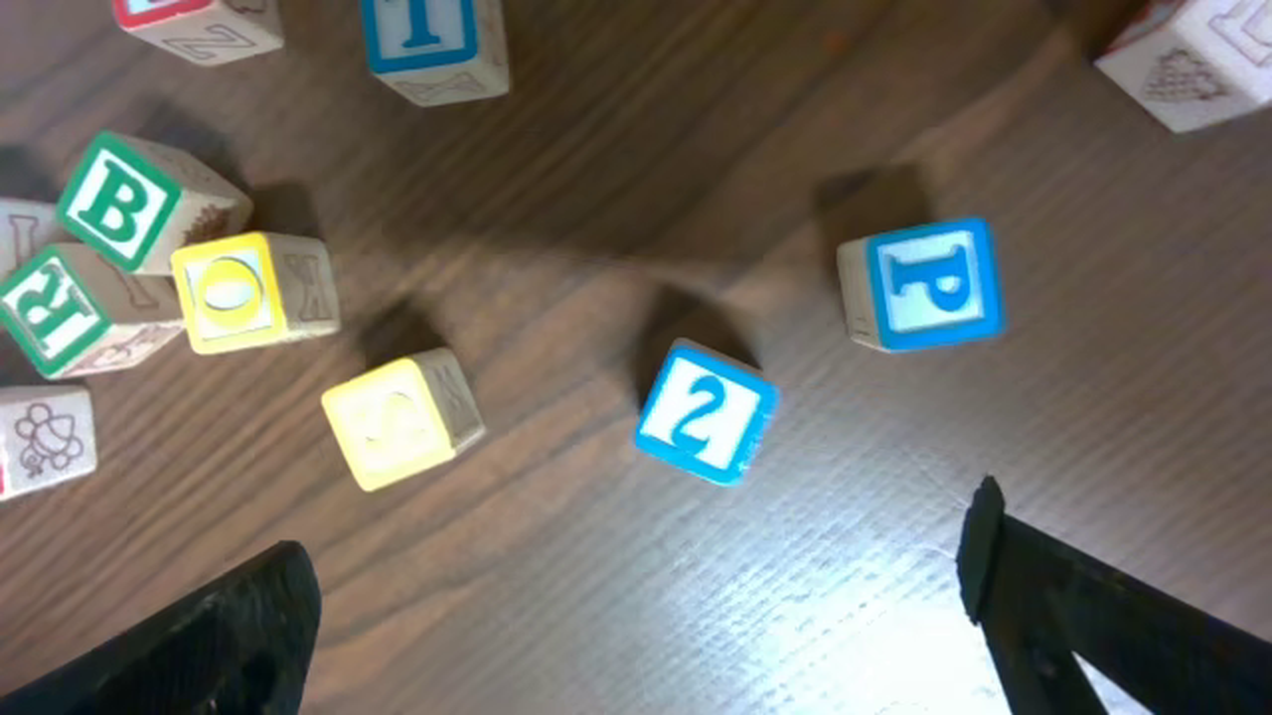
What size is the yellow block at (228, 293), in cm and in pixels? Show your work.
Physical size ≈ 3.1 cm
Opposite edges: (218, 240), (240, 349)
Size in pixels = √((240 − 218)² + (349 − 240)²) = 111 px
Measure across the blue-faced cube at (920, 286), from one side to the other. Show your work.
Physical size ≈ 2.9 cm
Opposite edges: (911, 230), (930, 345)
Size in pixels = √((930 − 911)² + (345 − 230)²) = 117 px
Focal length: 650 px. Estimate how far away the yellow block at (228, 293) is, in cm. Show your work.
Depth = focal length × physical size ÷ size in pixels = 650 × 3.1 ÷ 111 = 18.2 cm
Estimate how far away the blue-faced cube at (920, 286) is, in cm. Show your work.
Depth = focal length × physical size ÷ size in pixels = 650 × 2.9 ÷ 117 = 16.1 cm
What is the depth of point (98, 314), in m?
0.181
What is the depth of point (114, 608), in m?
0.225
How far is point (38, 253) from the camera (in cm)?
18.2
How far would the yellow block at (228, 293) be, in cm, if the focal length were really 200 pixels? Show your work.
Depth = focal length × physical size ÷ size in pixels = 200 × 3.1 ÷ 111 = 5.6 cm
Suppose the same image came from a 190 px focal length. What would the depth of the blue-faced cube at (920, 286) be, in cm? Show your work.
Depth = focal length × physical size ÷ size in pixels = 190 × 2.9 ÷ 117 = 4.7 cm
